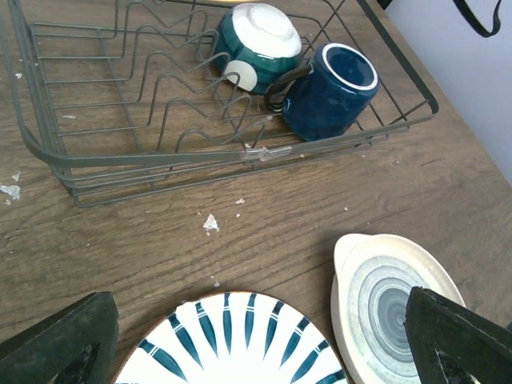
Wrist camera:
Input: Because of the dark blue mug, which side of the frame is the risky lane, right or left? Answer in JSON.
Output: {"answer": "right"}
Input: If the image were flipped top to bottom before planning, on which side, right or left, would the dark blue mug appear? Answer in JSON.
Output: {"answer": "right"}
